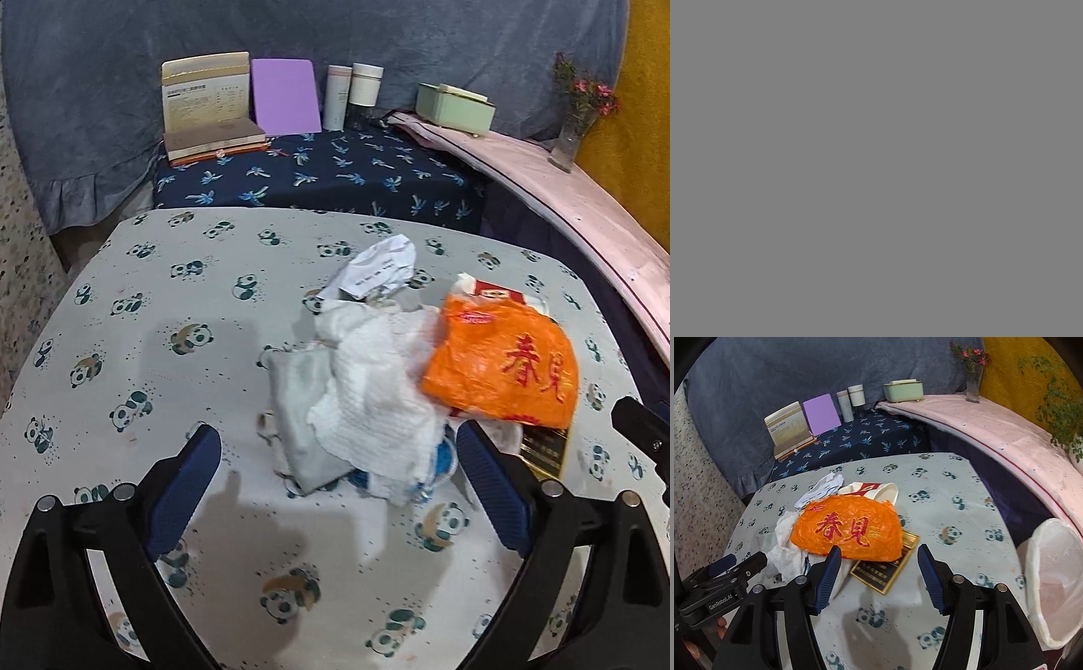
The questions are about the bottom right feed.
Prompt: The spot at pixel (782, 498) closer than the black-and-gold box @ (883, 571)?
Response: no

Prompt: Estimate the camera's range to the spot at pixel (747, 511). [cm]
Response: About 38.3 cm from the camera.

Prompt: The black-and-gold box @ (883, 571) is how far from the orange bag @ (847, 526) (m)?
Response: Approximately 0.073 m.

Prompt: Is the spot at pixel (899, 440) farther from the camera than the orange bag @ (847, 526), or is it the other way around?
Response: The spot at pixel (899, 440), by depth.

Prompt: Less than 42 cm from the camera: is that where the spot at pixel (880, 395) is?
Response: no

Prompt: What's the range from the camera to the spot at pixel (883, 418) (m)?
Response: Approximately 0.754 m.

